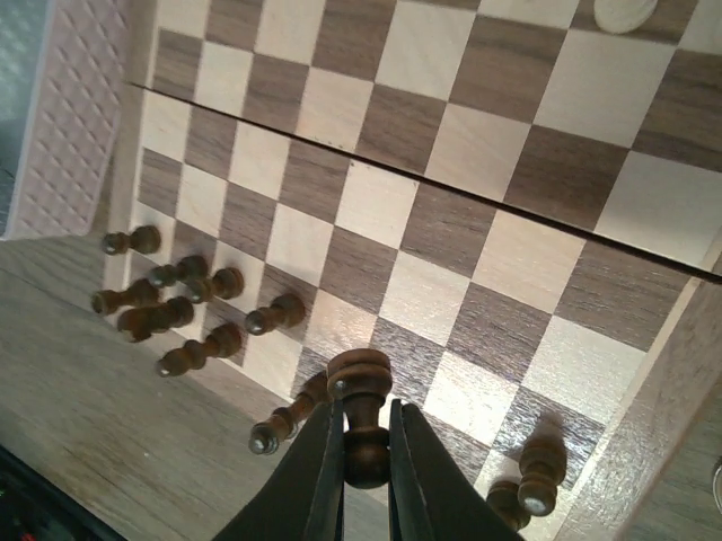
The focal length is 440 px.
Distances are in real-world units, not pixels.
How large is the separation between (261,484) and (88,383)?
0.562ft

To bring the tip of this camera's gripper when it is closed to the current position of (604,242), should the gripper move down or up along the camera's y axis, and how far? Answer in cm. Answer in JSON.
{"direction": "up", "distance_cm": 4.3}

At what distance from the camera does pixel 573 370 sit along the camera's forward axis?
15.3 centimetres

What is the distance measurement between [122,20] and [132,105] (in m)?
0.051

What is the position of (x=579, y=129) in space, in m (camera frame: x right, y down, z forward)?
(0.071, -0.045, 0.140)

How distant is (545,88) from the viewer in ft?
0.468

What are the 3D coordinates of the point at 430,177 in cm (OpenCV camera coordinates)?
(2.7, -3.5, 16.5)

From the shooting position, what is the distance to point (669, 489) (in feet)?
0.551

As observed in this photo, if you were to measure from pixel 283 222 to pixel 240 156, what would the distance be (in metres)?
0.038

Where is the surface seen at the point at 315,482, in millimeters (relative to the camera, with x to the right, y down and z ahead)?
(-6, 29, 60)

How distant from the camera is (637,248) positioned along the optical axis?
0.139 meters

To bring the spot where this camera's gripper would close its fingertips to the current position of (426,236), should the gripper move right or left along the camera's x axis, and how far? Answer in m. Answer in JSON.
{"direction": "right", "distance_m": 0.025}

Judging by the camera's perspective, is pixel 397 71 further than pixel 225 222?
No

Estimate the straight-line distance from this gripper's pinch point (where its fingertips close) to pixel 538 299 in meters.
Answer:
0.089

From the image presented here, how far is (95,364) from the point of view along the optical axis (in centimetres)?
33.1

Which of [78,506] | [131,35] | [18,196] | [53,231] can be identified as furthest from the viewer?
[78,506]

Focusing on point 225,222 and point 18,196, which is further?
point 18,196

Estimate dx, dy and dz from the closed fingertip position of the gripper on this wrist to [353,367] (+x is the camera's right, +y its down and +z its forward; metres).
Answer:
(-0.003, -0.012, 0.004)

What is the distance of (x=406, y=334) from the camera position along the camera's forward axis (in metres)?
0.181

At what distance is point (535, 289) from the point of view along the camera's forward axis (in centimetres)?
15.4

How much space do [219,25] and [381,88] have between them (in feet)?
0.290

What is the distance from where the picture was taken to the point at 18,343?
37.9cm

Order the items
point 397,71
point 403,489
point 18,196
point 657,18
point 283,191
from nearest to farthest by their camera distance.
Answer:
1. point 403,489
2. point 657,18
3. point 397,71
4. point 283,191
5. point 18,196

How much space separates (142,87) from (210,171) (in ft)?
0.207

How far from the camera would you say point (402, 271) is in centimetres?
17.6

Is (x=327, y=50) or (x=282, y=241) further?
(x=282, y=241)

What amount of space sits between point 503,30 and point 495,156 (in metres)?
0.041
